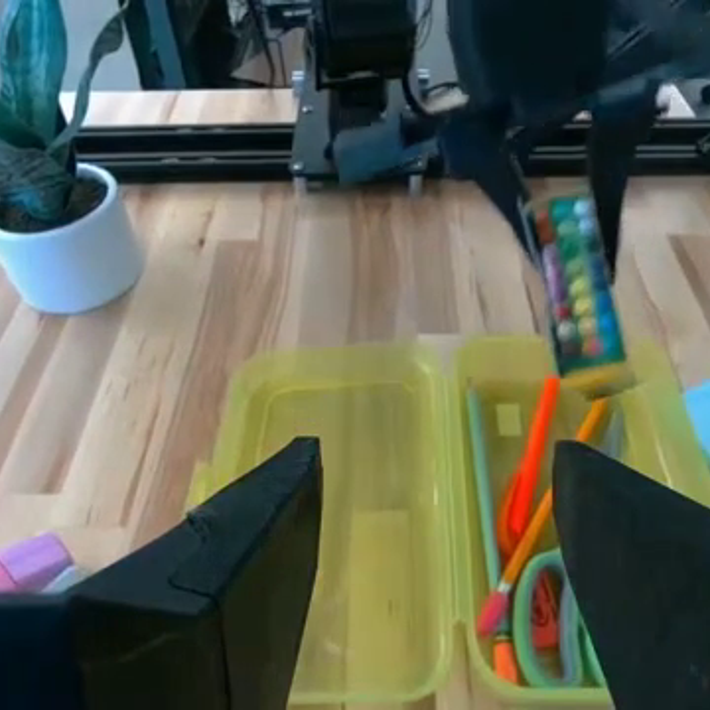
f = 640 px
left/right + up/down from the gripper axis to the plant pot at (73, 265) 24.2 centimeters left; 3.7 centimeters down
